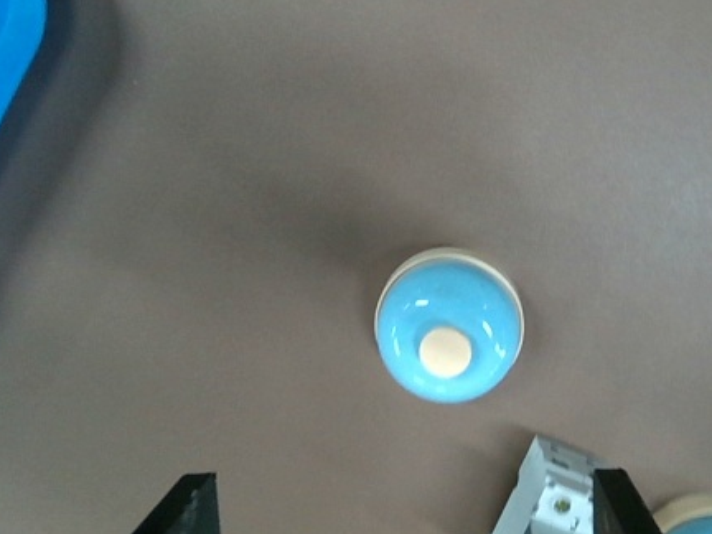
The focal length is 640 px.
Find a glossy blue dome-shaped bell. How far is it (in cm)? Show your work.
Pixel: (449, 322)
Endpoints: (415, 392), (481, 259)
Span in pixels = √((481 - 415)² + (392 - 259)²) = 148 px
Real span ≈ 6.0 cm
Depth = focal length · real span / span in pixels = 640 · 6.0 / 148 = 25.9 cm
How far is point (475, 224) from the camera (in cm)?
27.4
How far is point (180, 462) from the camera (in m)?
0.30
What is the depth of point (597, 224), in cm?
27.2
